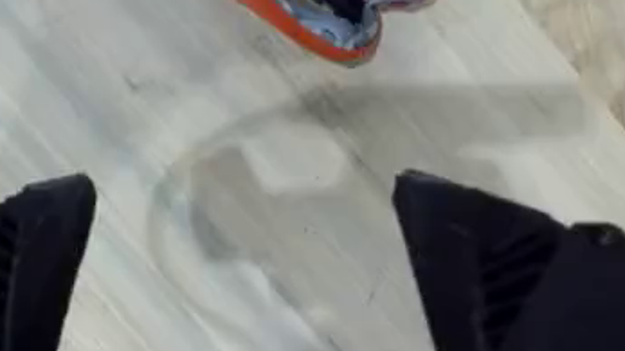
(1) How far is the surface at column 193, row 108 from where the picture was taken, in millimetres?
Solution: The surface at column 193, row 108 sits about 411 millimetres away.
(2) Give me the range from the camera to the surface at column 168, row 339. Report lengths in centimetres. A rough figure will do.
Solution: 44 centimetres from the camera.
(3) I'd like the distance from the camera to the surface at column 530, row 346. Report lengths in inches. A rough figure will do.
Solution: It's 5 inches away.
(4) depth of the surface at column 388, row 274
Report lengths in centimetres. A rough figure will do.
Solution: About 43 centimetres.
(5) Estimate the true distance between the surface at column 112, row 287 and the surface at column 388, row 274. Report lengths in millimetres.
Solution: About 180 millimetres, straight-line.
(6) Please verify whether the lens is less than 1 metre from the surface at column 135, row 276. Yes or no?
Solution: Yes
